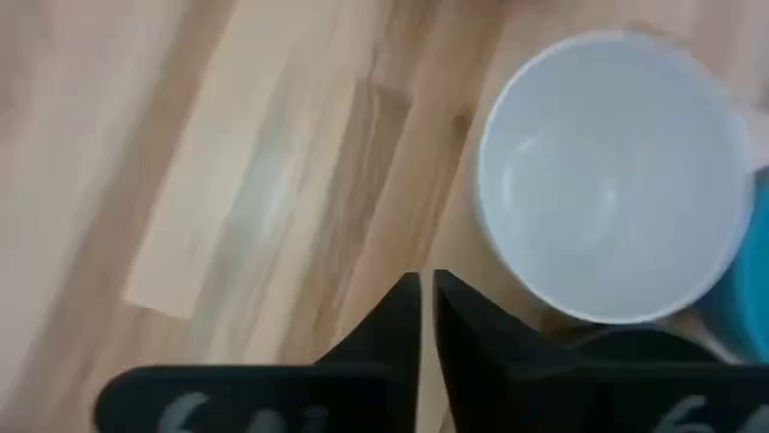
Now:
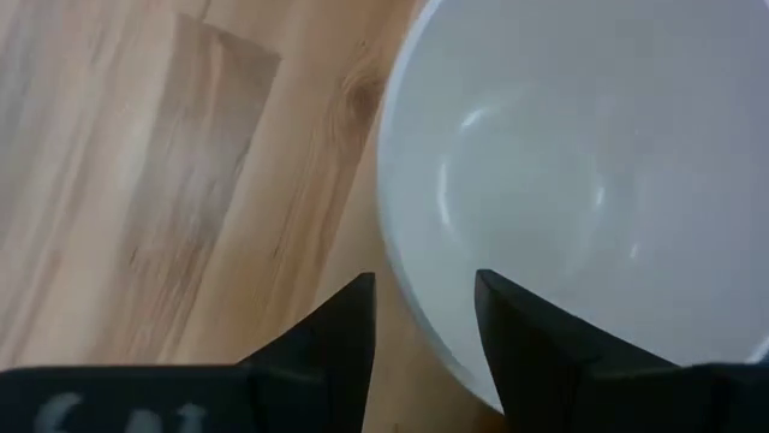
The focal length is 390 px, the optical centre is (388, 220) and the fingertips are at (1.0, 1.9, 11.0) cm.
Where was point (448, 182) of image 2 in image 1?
[510, 184]
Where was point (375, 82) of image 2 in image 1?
[468, 112]
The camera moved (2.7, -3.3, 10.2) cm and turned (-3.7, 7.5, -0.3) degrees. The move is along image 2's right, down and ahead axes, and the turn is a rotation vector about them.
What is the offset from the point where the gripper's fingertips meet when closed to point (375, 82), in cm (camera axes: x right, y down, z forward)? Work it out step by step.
Match in image 1: (468, 112)
Lens distortion: small
Corrected for the turn = (468, 112) rotated by (3.7, -7.5, 0.3) degrees = (418, 87)
Parallax in x = 418 − 375 = 43 px
Pixels from centre = 418 − 388 = 30 px
Depth = (focal length × move right − pixels from centre × move ahead) ÷ parallax = (390 × 2.7 − 30 × 10.2) ÷ 43 = (1053 − 306) ÷ 43 = 747 ÷ 43 = 17.4 cm
Right of the camera = (x − centre x) × depth ÷ focal length = (375 − 388) × 17.4 ÷ 390 = -0.6 cm
Down from the camera = (y − centre y) × depth ÷ focal length = (82 − 220) × 17.4 ÷ 390 = -6.2 cm
From the fingertips = (right, down, depth) − fingertips = (-0.6, -6.2, 17.4) − (1.0, 1.9, 11.0) = (-1.6, -8.1, 6.4) cm
Is that point where the fingertips would close? no
